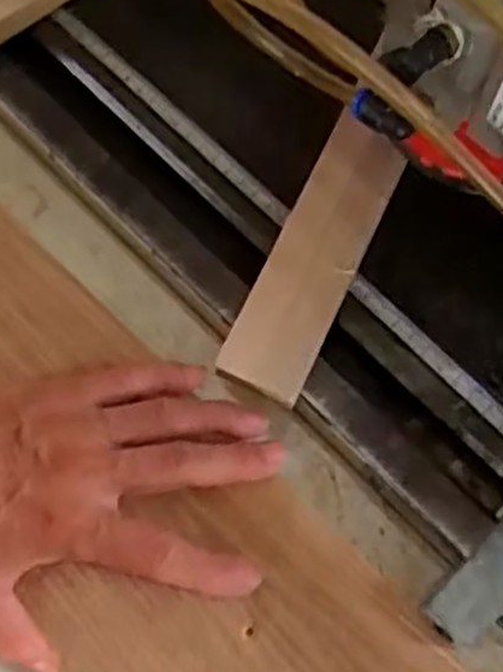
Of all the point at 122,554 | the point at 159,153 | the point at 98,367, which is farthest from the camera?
the point at 159,153

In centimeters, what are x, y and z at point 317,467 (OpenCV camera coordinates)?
(3.2, 6.4, 41.7)

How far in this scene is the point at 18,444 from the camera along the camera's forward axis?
36.1cm

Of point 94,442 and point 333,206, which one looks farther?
point 333,206

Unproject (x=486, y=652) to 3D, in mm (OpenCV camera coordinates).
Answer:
(107, 143, 389)

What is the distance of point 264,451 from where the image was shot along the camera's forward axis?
380 millimetres

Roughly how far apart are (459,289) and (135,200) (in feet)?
0.569

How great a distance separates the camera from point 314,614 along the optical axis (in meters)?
0.367

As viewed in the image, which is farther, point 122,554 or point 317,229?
point 317,229

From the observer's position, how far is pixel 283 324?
0.401 meters

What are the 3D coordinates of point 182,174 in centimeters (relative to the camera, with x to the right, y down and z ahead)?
(-3.6, -8.4, 45.2)

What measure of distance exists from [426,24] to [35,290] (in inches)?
8.53

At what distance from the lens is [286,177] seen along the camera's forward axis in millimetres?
484

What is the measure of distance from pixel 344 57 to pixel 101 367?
0.565 feet

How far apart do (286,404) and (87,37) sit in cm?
23.3

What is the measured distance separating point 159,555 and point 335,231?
0.172 meters

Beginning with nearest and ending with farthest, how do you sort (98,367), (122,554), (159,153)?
(122,554), (98,367), (159,153)

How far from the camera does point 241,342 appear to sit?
401 millimetres

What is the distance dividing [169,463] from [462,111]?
0.199m

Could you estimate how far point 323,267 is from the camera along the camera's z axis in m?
0.410

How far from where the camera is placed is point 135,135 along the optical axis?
0.458 m

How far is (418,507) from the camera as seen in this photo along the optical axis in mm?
389

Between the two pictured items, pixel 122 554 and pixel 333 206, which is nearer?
pixel 122 554
